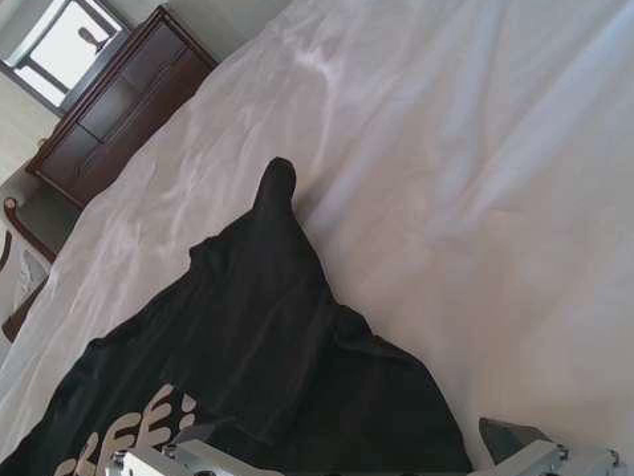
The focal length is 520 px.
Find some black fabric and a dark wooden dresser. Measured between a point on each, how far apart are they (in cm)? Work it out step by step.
Black fabric: at (247, 348), depth ~ 35.7 cm
Dark wooden dresser: at (158, 69), depth ~ 263.3 cm
Gap in the image plane ~ 151.0 cm
Depth gap = 263.3 - 35.7 = 227.6 cm
Total distance = sqrt(gap in the image plane**2 + depth gap**2) = sqrt(151.0**2 + 227.6**2) = 273.1 cm
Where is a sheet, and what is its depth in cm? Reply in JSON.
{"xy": [529, 165], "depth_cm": 26.9}
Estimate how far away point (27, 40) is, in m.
2.80
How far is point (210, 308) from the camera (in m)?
0.44
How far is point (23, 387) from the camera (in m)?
0.73
